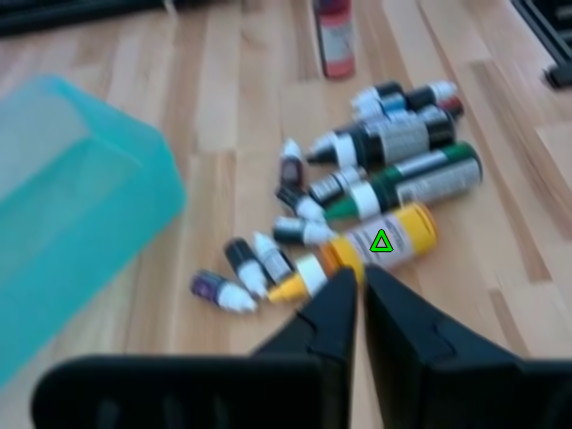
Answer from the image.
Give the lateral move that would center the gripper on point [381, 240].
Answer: right by 26mm
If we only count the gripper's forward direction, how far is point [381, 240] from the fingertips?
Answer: 136mm
